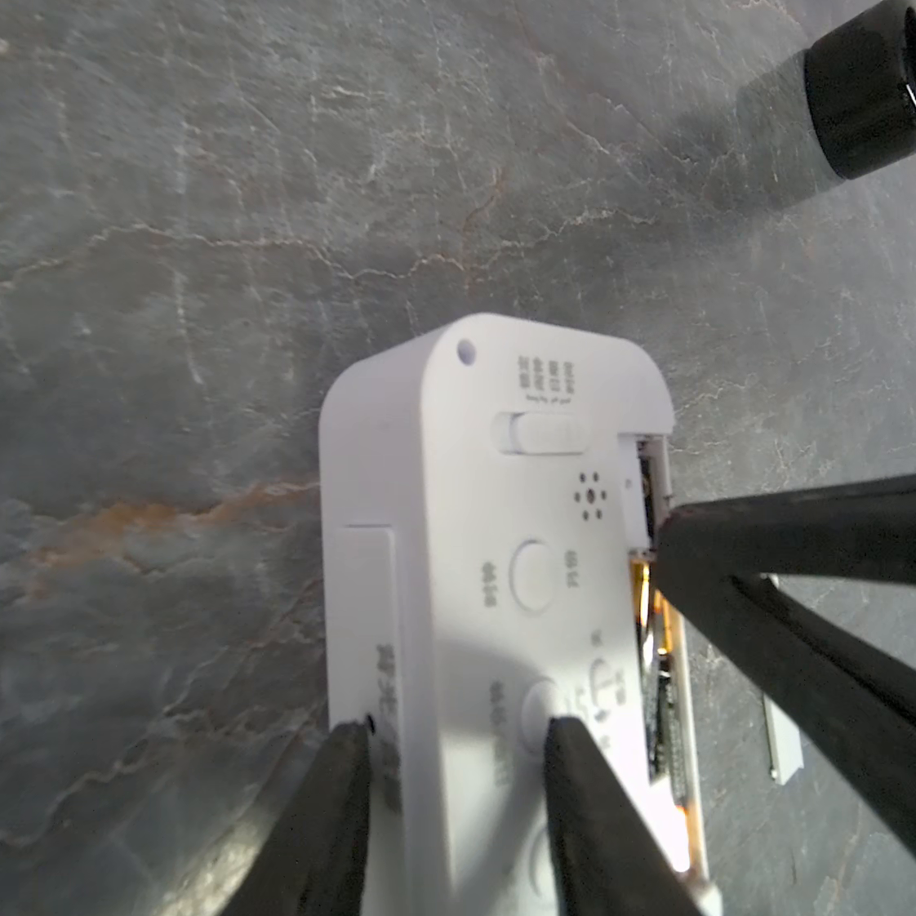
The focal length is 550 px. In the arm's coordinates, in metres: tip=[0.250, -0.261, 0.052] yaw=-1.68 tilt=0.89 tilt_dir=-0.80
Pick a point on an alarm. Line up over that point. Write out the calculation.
Alarm: pixel (468, 551)
Going straight down, the gripper lands at: (443, 753)
Error right in the image ≈ -0.002 m
Error up in the image ≈ 0.032 m
Image right, in the arm's axes = (cos(yaw), sin(yaw)) = (cos(-1.68), sin(-1.68)) = (-0.109, -0.994)
Image up, in the arm's axes = (-sin(yaw), cos(yaw)) = (0.994, -0.109)
Move = error right × image right + error up × image up = -0.002 × (-0.109, -0.994) + 0.032 × (0.994, -0.109) = (0.032, -0.002) m
Goal = tip + move = (0.250, -0.261) + (0.032, -0.002) = (0.282, -0.263) m
Length of the move = √(0.032² + (-0.002)²) = 0.032 m
Lined up before the move (within 0.02 m)? 0.032 ≥ 0.02, so no
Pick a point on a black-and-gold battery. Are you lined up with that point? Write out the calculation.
Black-and-gold battery: pixel (659, 704)
Going straight down, the gripper lands at: (443, 753)
Error right in the image ≈ 0.052 m
Error up in the image ≈ 0.001 m
Image right, in the arm's axes = (cos(yaw), sin(yaw)) = (cos(-1.68), sin(-1.68)) = (-0.109, -0.994)
Image up, in the arm's axes = (-sin(yaw), cos(yaw)) = (0.994, -0.109)
Move = error right × image right + error up × image up = 0.052 × (-0.109, -0.994) + 0.001 × (0.994, -0.109) = (-0.005, -0.052) m
Goal = tip + move = (0.250, -0.261) + (-0.005, -0.052) = (0.245, -0.313) m
Length of the move = √((-0.005)² + (-0.052)²) = 0.052 m
Lined up (within 0.02 m)? 0.052 ≥ 0.02, so no
